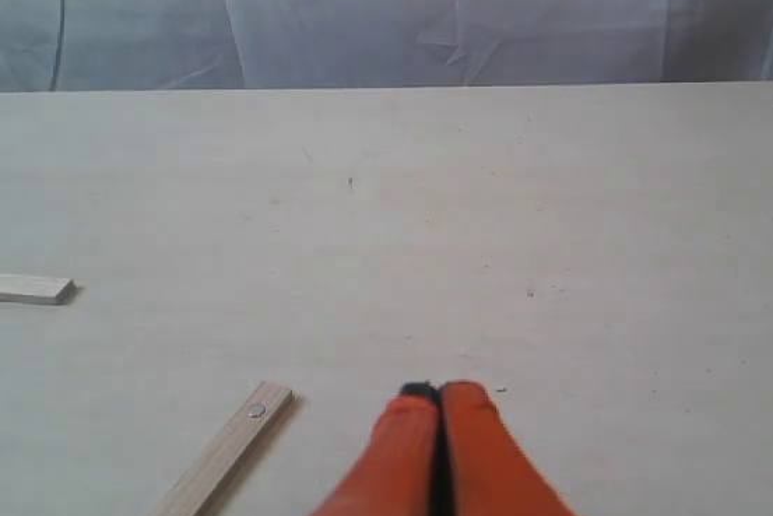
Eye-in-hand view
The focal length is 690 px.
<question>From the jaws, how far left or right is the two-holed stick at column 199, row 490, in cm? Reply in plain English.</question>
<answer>Seen from the wrist camera, the two-holed stick at column 199, row 490 is offset from the fingertips by 10.5 centimetres left.</answer>
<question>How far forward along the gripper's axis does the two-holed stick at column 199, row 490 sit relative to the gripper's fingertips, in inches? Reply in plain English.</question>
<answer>Moving straight along its axis, the tool tip reaches the level of the two-holed stick at column 199, row 490 after 5.8 inches.</answer>
